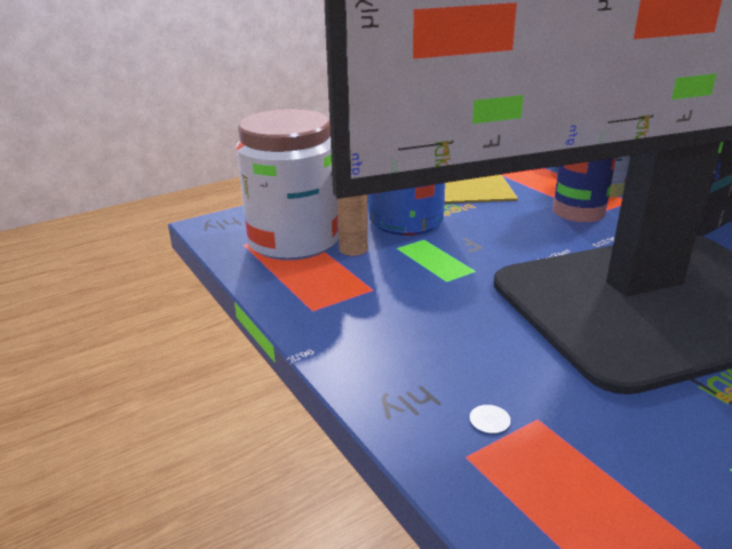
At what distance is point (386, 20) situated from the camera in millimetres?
331

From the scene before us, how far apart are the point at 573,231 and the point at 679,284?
0.13 m

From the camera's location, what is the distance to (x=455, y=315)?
0.50m

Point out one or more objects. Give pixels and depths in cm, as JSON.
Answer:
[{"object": "jar", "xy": [287, 183], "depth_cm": 54.2}, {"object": "coin", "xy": [490, 420], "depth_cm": 39.5}]

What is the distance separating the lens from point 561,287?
515mm

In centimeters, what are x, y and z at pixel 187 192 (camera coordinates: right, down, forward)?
(-76.4, -34.9, 274.5)

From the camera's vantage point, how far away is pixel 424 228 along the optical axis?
0.62 m

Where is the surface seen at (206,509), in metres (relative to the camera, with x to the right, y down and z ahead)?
(-0.319, 0.470, 1.286)

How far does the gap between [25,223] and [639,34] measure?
2.56 metres

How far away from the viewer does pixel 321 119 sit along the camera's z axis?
56.2cm

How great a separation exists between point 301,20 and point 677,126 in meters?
2.58

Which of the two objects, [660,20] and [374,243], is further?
[374,243]

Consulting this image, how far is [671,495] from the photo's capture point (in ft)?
1.13

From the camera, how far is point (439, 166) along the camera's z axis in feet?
1.25

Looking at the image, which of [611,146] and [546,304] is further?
[546,304]

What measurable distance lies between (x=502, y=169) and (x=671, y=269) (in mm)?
197

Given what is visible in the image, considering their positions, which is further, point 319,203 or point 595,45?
point 319,203

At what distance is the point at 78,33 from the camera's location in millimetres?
2316
